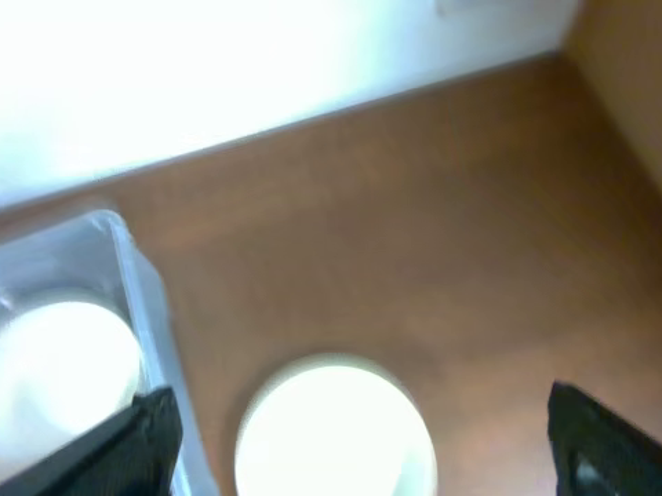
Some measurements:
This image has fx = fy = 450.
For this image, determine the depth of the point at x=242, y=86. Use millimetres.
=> The point at x=242, y=86 sits about 601 mm away.
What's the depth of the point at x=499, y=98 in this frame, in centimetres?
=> It's 68.0 cm away.
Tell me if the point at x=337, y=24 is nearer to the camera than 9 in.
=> No
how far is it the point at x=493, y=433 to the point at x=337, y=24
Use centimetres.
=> About 52.4 cm apart.
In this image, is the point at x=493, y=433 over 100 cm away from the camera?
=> No
